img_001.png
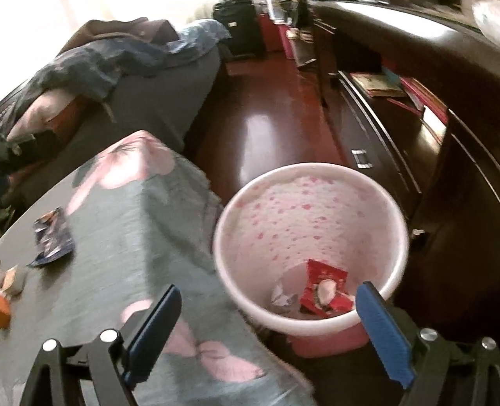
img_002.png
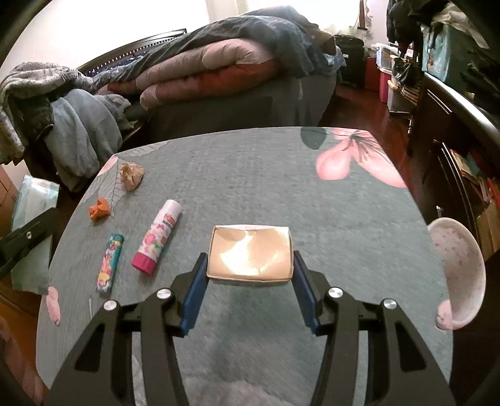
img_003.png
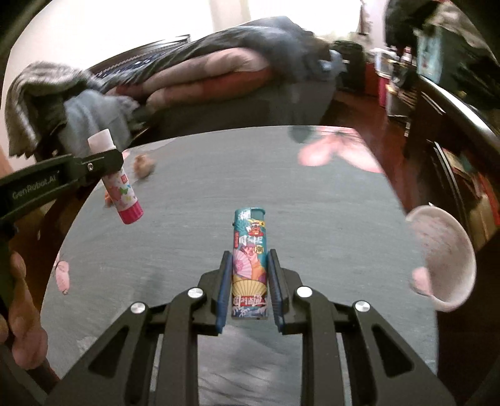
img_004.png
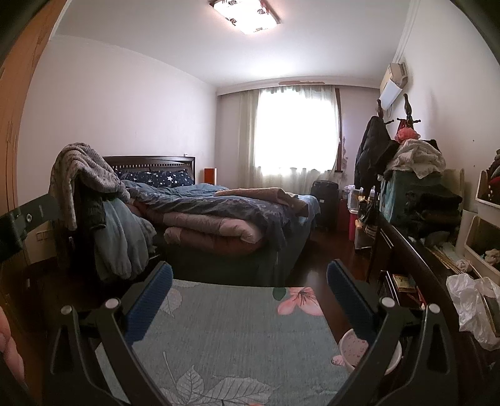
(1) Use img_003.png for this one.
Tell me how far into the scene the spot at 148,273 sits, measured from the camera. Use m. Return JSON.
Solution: {"estimate_m": 0.189}
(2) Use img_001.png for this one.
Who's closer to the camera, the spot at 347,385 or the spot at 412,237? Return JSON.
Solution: {"estimate": "spot at 412,237"}
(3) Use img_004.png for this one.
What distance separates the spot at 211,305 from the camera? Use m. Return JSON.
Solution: {"estimate_m": 0.518}
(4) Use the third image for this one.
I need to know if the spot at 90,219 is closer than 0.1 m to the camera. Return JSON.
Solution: {"estimate": false}
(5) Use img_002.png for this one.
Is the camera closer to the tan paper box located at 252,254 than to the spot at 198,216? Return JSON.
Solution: {"estimate": true}
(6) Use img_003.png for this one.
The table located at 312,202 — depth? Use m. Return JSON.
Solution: {"estimate_m": 0.225}
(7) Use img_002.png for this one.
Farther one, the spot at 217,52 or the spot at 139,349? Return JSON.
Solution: {"estimate": "spot at 217,52"}
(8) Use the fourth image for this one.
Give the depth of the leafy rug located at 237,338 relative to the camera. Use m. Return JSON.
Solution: {"estimate_m": 0.395}
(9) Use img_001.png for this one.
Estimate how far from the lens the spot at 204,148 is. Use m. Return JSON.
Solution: {"estimate_m": 1.280}
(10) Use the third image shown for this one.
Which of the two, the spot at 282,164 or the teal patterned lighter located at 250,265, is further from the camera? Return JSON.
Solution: {"estimate": "spot at 282,164"}
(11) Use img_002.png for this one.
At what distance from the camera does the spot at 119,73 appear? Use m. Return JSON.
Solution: {"estimate_m": 0.629}
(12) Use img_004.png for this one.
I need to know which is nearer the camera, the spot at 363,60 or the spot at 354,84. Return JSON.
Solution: {"estimate": "spot at 363,60"}
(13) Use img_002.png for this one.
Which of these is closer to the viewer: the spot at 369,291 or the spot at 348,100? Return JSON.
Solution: {"estimate": "spot at 369,291"}
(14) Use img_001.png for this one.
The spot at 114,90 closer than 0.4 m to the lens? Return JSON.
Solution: {"estimate": false}
